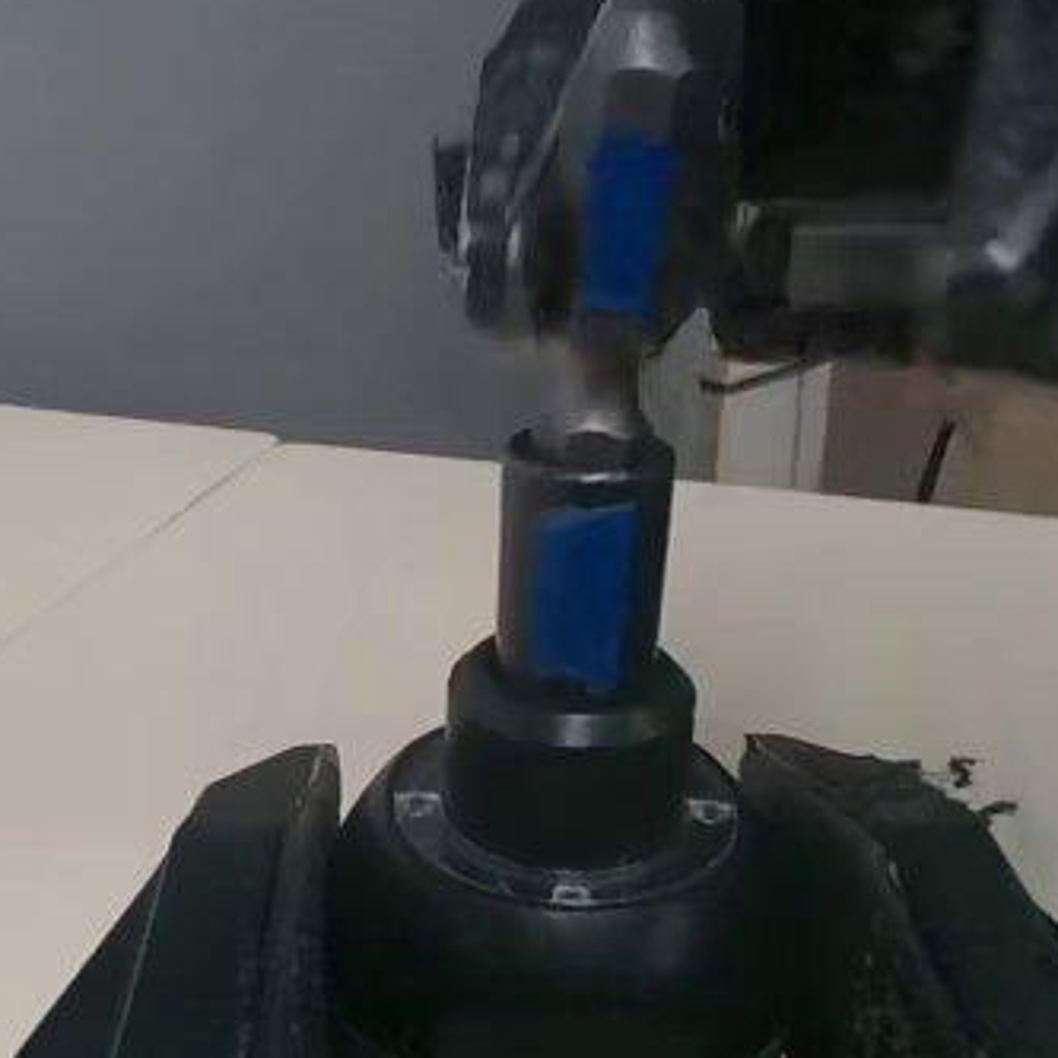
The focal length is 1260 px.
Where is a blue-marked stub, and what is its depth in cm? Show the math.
Position in the image: (583, 544)
Opposite edges: (577, 680), (588, 509)
Size in the image = √((588 − 577)² + (680 − 509)²) = 171 px
True size ≈ 1.1 cm
Distance from the camera = focal length × true size / size in the image = 1260 × 1.1 / 171 = 8.1 cm
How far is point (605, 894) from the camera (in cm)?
7.9
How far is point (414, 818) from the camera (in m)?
0.09
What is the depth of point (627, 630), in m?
0.08
